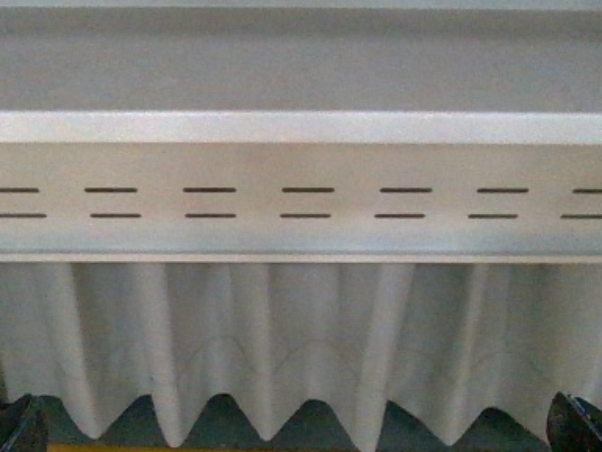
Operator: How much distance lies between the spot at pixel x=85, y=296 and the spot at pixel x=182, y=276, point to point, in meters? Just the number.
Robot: 0.112
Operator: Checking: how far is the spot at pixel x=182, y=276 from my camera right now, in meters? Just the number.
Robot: 0.694
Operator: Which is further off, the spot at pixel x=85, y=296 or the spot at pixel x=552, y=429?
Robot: spot at pixel x=85, y=296
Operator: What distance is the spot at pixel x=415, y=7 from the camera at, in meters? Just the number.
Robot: 0.511
